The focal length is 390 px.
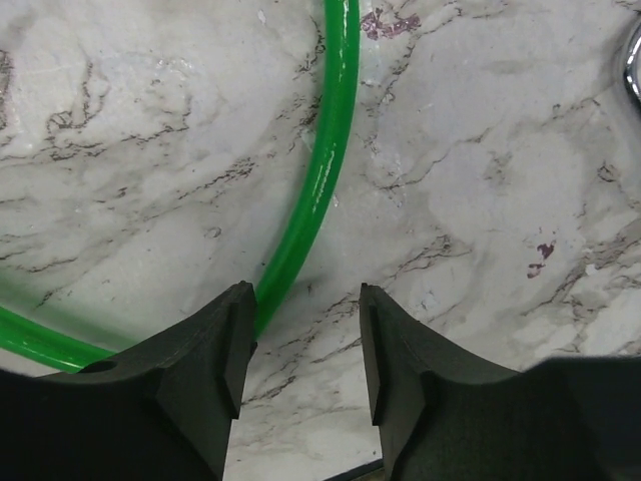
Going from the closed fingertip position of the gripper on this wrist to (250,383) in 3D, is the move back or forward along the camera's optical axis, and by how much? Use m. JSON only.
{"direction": "forward", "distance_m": 0.032}

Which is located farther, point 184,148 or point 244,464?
point 244,464

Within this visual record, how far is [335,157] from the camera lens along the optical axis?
0.492 feet

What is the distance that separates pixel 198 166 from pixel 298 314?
0.075 m

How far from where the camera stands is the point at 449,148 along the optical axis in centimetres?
16.6

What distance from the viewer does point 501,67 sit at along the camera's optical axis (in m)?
0.160

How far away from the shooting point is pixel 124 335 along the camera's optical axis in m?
0.160

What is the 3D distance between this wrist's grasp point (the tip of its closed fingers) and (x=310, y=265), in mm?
22

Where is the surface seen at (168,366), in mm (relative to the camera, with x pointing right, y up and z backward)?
(-29, -23, -73)

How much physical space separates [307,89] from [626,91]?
0.469 feet

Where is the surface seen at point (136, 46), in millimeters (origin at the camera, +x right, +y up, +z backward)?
(-63, 66, -130)

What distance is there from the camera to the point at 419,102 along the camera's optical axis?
0.157 metres

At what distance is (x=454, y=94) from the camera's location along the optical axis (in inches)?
6.27

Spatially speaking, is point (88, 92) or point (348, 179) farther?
point (348, 179)

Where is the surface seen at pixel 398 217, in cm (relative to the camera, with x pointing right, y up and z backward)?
(3.2, 1.2, -17.1)

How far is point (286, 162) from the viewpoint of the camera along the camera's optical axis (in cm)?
15.3

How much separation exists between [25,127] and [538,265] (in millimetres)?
224

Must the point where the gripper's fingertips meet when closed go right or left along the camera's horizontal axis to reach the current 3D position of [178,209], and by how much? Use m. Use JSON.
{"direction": "left", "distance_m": 0.049}

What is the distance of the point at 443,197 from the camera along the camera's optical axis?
0.173 meters

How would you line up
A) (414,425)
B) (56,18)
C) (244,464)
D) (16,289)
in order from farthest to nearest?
(244,464) → (16,289) → (56,18) → (414,425)

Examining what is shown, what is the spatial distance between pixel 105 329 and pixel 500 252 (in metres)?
0.179

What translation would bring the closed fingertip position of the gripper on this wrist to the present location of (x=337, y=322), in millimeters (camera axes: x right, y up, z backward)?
(13, -16, -32)

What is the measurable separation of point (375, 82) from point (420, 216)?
0.195ft

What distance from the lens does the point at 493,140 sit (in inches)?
6.68

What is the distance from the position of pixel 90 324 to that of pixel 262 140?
100mm

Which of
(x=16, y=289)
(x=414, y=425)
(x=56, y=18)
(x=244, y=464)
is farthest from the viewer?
(x=244, y=464)
